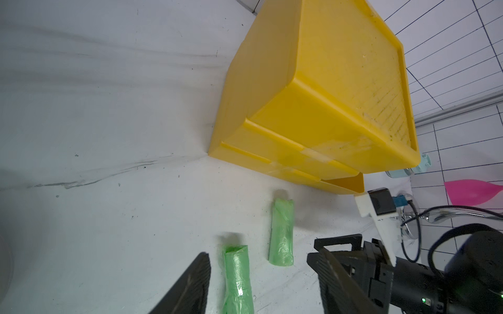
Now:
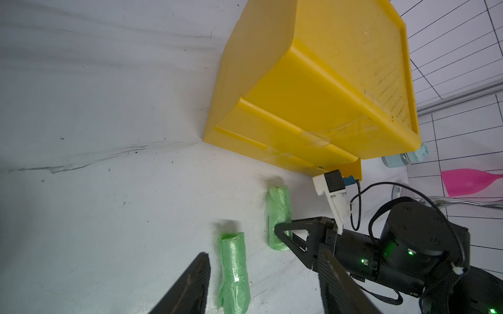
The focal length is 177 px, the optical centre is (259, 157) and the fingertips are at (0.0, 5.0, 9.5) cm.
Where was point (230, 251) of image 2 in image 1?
[234, 264]
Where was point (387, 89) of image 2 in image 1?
[385, 108]
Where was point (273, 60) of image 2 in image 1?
[277, 88]
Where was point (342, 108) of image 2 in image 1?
[342, 129]
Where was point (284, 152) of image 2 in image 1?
[287, 166]
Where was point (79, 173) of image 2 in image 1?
[91, 188]
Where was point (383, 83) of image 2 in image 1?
[381, 103]
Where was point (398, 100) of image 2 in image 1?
[396, 118]
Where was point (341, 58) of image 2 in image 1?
[340, 83]
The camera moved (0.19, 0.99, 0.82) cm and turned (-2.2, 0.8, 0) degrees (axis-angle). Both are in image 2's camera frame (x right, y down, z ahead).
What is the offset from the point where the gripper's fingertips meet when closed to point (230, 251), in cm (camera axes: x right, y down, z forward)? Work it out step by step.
In image 1: (234, 264)
Lens distortion: small
With the camera's turn undone = (234, 264) rotated by (2.2, -0.8, 0) degrees = (232, 255)
Shift in y = 255 - 251 = 4 px, too small to triangulate
Estimated depth ≈ 25.9 cm
Right of the camera ≈ -4.3 cm
Down from the camera ≈ 12.9 cm
Offset = (right, down, depth) - fingertips = (-4.3, 12.9, 25.9) - (0.0, 5.0, 9.5) = (-4.3, 7.9, 16.4) cm
Between the fingers? no
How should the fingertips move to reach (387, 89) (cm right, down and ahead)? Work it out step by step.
In image 1: (385, 108)
Lens distortion: small, but non-square pixels can throw off triangulation
Estimated depth ≈ 18.9 cm
Right of the camera ≈ 13.6 cm
Down from the camera ≈ -6.9 cm
Offset = (right, down, depth) - fingertips = (13.6, -6.9, 18.9) - (0.0, 5.0, 9.5) = (13.6, -11.9, 9.4) cm
Between the fingers? no
